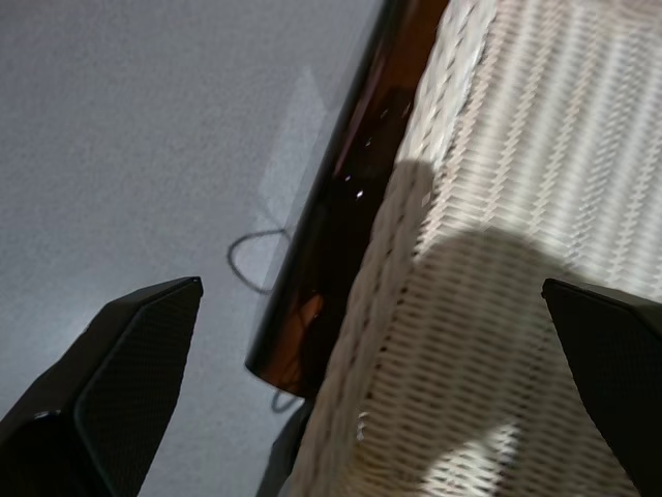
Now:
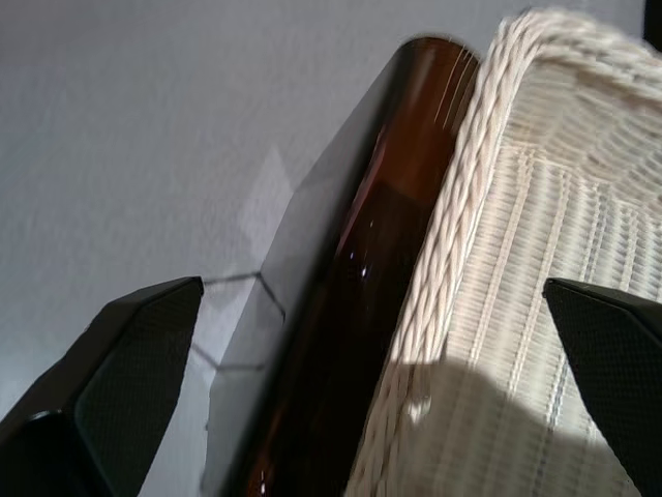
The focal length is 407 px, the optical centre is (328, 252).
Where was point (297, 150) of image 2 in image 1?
[329, 67]
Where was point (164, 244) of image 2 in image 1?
[208, 170]
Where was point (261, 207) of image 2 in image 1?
[296, 127]
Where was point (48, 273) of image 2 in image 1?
[108, 203]
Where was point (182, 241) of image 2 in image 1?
[224, 166]
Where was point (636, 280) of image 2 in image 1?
out of view
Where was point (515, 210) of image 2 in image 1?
[534, 58]
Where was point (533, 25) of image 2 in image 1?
out of view
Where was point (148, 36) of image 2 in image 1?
out of view
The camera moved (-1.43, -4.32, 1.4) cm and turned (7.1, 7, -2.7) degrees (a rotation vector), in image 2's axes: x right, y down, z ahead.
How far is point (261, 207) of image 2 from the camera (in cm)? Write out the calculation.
Match in image 1: (296, 127)
Lens distortion: small
Corrected for the turn = (296, 127) rotated by (-7.1, -7, 2.7) degrees = (252, 176)
Parallax in y = 176 - 207 = -31 px
Pixels from centre = 176 - 252 = -76 px
Depth = (focal length * move down - pixels from centre * move ahead) / parallax = (407 * (-4.32) - (-76) * 1.4) / (-31) = (-1758.24 - (-106.4)) / (-31) = -1651.84 / (-31) = 53.3 cm
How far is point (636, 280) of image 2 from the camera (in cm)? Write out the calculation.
Match in image 1: out of view, so can't triangulate
Depth by eye: about 20.3 cm
